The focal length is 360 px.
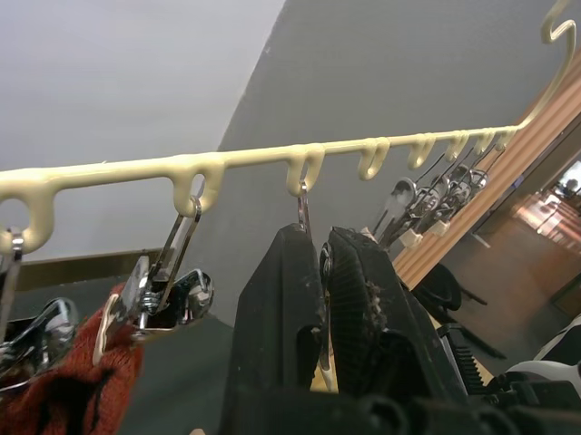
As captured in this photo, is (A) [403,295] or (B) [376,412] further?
(A) [403,295]

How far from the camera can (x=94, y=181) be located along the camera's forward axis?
86 millimetres

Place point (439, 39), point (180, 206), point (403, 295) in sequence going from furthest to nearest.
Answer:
point (439, 39) → point (180, 206) → point (403, 295)

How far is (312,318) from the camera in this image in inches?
2.52

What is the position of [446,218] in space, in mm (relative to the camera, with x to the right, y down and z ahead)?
(83, 0, 192)

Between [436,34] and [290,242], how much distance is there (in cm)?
70.9

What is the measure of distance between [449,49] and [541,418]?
0.718 m

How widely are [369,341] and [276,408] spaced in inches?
0.92

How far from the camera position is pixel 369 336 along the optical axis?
65mm

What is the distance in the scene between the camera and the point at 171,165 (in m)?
0.092

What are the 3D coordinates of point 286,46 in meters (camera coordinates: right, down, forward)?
(-0.011, -0.405, 0.838)

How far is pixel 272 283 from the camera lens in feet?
0.236

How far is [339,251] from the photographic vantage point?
8.8 cm

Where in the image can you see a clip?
[303,204]

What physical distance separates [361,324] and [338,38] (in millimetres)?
816

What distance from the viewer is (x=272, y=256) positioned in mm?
82

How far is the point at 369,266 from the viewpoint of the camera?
77 mm

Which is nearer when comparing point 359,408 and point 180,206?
point 359,408
